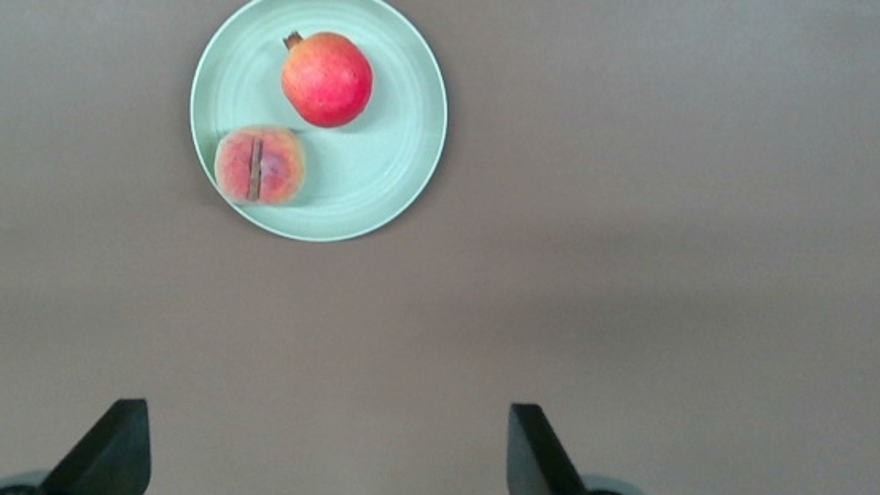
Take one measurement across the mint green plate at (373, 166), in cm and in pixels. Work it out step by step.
True span ≈ 22.6 cm
Opposite edges: (191, 113), (446, 113)
Span in pixels = 446 - 191 = 255 px
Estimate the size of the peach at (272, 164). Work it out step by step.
True span ≈ 7.3 cm
Opposite edges: (215, 164), (304, 164)
Span in pixels = 304 - 215 = 89 px
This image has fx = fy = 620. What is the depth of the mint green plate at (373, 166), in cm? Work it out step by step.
Distance from the camera = focal length × true span / span in pixels = 620 × 22.6 / 255 = 54.9 cm
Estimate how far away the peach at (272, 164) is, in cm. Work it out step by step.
Distance from the camera = focal length × true span / span in pixels = 620 × 7.3 / 89 = 50.9 cm
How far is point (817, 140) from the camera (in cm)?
57.6
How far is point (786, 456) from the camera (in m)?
0.628
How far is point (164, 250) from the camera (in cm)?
58.3
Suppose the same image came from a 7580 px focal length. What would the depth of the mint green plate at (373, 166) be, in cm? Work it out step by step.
Distance from the camera = focal length × true span / span in pixels = 7580 × 22.6 / 255 = 671.8 cm
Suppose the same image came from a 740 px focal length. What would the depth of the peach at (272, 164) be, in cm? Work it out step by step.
Distance from the camera = focal length × true span / span in pixels = 740 × 7.3 / 89 = 60.7 cm
